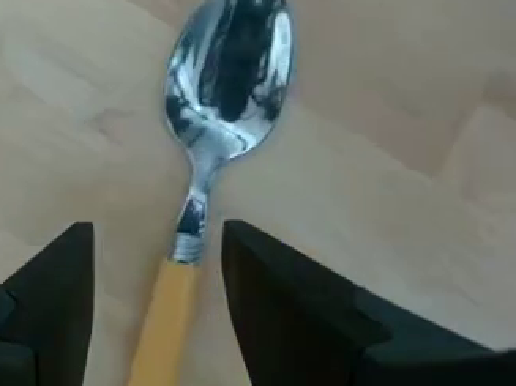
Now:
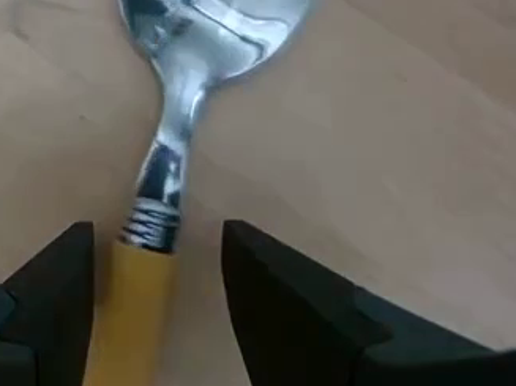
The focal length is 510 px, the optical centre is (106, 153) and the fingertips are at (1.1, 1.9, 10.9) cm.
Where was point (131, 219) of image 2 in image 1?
[173, 247]
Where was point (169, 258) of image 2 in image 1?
[199, 268]
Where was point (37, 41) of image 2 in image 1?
[113, 137]
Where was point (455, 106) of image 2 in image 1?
[381, 170]
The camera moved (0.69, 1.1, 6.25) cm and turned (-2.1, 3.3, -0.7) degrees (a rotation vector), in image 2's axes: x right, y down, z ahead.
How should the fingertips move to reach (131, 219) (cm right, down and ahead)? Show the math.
In image 1: (173, 247)
Lens distortion: small, but the parallax is too slight for a reliable depth
Depth by eye ≈ 9.6 cm
Right of the camera = (x - centre x) · depth / focal length = (131 - 106) · 9.6 / 510 = 0.5 cm
Down from the camera = (y - centre y) · depth / focal length = (219 - 153) · 9.6 / 510 = 1.2 cm
Offset = (right, down, depth) - fingertips = (0.5, 1.2, 9.6) - (1.1, 1.9, 10.9) = (-0.6, -0.7, -1.3) cm
Would closing now pinch that exact spot? maybe
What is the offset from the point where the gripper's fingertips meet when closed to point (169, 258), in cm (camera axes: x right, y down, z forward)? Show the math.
In image 1: (199, 268)
Lens distortion: small
Without the rotation = (199, 268) rotated by (2.1, -3.3, 0.7) degrees = (167, 249)
Parallax in y = 249 - 258 = -9 px, too small to triangulate
Depth by eye ≈ 9.5 cm
Right of the camera = (x - centre x) · depth / focal length = (169 - 106) · 9.5 / 510 = 1.2 cm
Down from the camera = (y - centre y) · depth / focal length = (258 - 153) · 9.5 / 510 = 2.0 cm
Offset = (right, down, depth) - fingertips = (1.2, 2.0, 9.5) - (1.1, 1.9, 10.9) = (0.1, 0.1, -1.4) cm
Would closing now pinch that exact spot? yes
